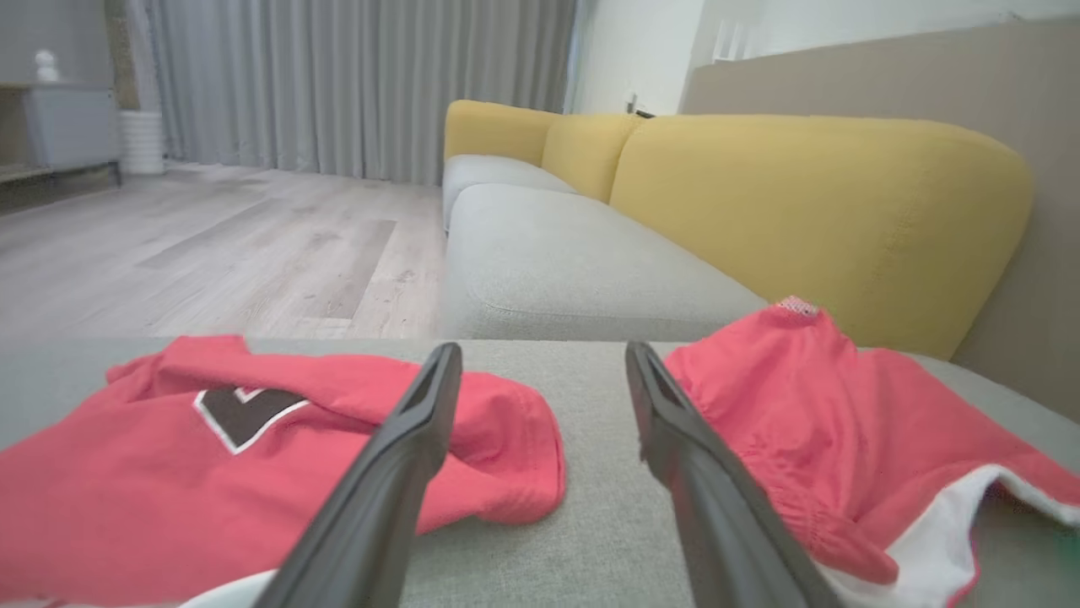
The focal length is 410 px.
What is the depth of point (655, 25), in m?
1.939
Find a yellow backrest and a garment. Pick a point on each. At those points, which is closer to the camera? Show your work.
Yellow backrest: pixel (856, 214), depth ≈ 66.1 cm
Garment: pixel (875, 458), depth ≈ 24.0 cm
Comparison: 24.0 < 66.1
Closer: garment
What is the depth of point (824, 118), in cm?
80.8
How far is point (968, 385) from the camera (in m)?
0.467
